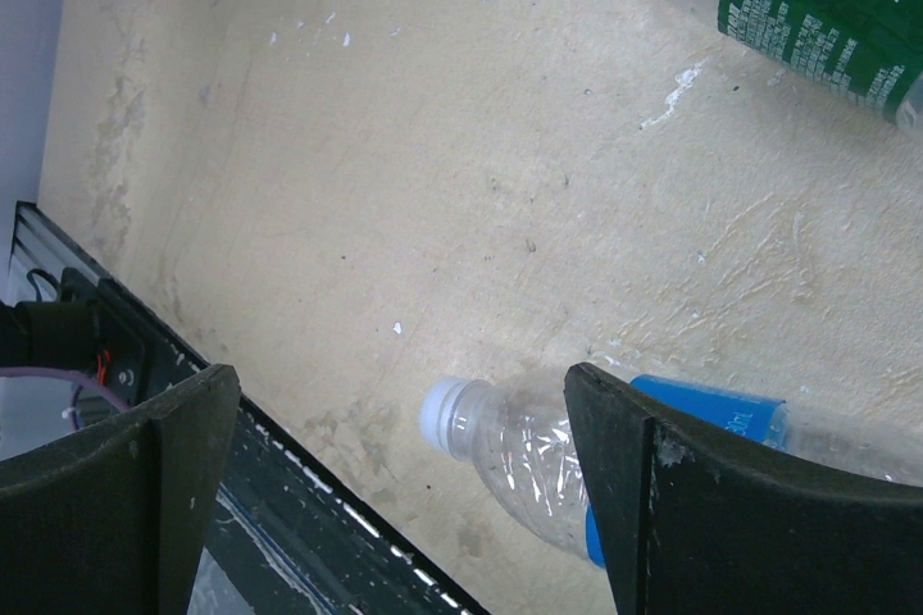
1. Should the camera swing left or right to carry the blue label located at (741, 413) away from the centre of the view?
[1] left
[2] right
[1]
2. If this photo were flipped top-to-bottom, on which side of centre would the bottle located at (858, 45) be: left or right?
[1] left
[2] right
[2]
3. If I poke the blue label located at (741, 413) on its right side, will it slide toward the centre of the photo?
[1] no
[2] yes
[2]
